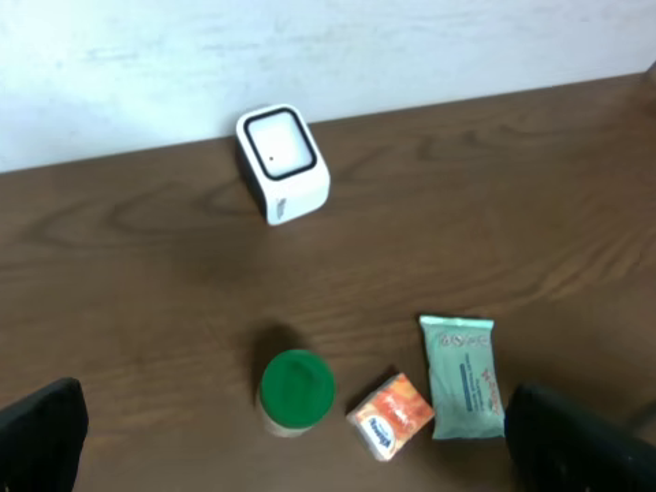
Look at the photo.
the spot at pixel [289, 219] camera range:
566 mm.
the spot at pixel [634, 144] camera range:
794 mm.
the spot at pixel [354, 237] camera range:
580 mm.
